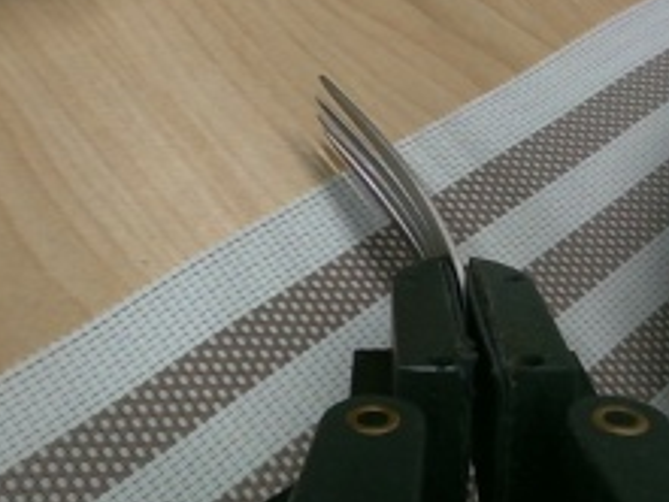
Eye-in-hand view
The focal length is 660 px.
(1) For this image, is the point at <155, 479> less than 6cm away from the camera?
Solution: no
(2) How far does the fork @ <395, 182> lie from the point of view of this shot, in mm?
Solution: ~116mm
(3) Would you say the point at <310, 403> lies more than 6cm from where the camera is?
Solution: yes
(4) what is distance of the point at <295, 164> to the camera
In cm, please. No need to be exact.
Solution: ~13cm
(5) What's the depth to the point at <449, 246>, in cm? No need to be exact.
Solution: ~10cm
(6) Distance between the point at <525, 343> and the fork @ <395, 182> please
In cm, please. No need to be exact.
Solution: ~5cm
